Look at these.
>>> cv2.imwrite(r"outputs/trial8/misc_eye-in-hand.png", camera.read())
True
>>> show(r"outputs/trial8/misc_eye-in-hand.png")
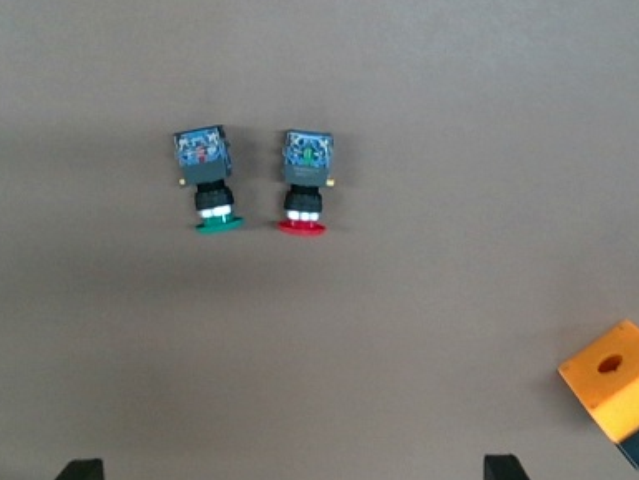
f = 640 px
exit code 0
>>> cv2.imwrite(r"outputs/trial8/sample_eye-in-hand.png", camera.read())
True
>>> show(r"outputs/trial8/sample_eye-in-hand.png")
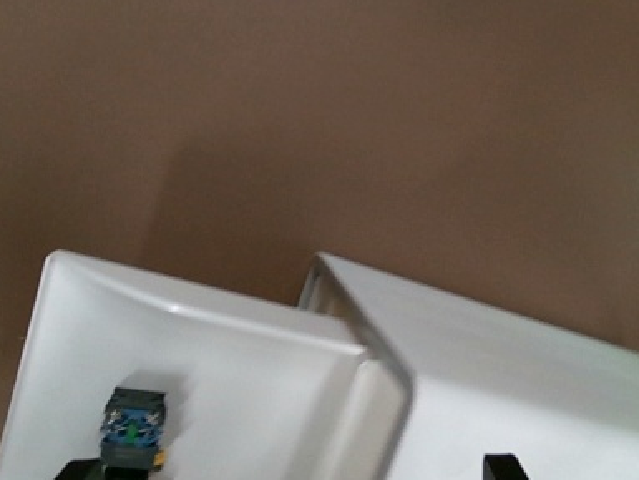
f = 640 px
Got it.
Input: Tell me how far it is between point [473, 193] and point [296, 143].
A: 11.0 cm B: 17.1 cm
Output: B
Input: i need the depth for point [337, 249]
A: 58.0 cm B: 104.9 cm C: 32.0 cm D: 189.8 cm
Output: A
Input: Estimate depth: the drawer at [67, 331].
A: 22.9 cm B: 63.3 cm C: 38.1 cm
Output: C
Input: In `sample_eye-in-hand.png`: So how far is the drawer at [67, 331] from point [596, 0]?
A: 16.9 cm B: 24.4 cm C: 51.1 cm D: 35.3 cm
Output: C
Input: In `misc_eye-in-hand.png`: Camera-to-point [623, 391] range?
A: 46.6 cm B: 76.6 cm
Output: A
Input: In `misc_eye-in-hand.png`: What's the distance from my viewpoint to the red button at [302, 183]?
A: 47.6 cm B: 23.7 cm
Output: A
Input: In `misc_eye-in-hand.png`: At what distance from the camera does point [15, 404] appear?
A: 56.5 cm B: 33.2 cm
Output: A
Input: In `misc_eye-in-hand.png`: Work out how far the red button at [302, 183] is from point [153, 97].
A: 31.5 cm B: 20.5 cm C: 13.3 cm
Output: C
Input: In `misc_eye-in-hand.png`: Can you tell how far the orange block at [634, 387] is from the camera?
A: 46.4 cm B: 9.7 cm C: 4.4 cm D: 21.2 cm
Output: A
